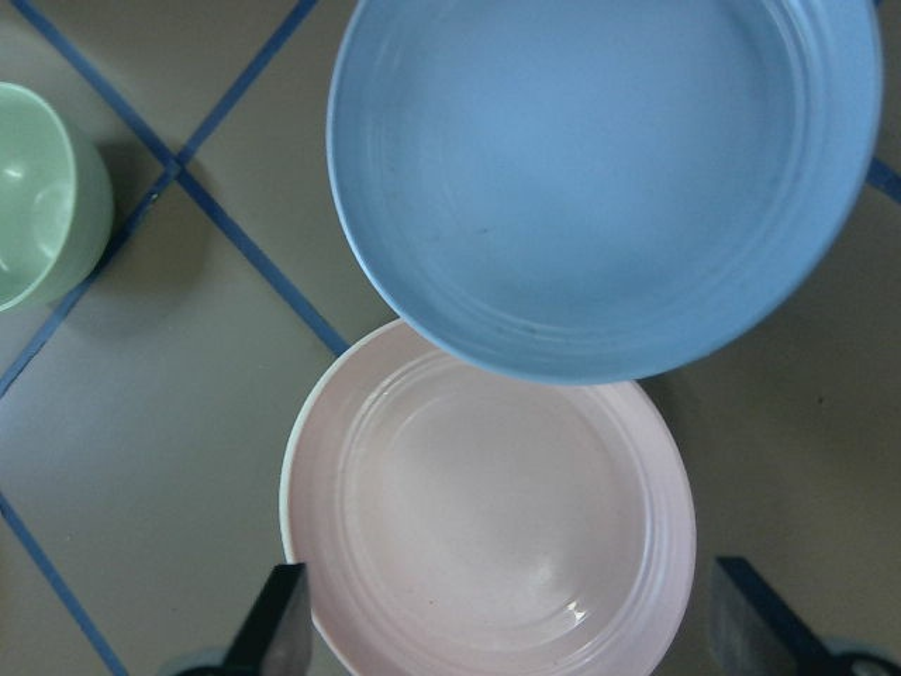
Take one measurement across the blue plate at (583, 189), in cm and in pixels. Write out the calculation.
Real size ≈ 18.9 cm
Edge pixels: (334, 191), (858, 191)
Size in the image = 858 − 334 = 524 px
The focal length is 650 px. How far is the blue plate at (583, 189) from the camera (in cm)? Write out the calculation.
Distance from the camera = focal length × real size ÷ size in the image = 650 × 18.9 ÷ 524 = 23.4 cm
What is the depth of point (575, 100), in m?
0.252
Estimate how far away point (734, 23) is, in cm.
23.9
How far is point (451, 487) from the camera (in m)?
0.338
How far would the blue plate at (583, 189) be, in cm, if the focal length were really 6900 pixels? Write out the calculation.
Distance from the camera = focal length × real size ÷ size in the image = 6900 × 18.9 ÷ 524 = 248.9 cm
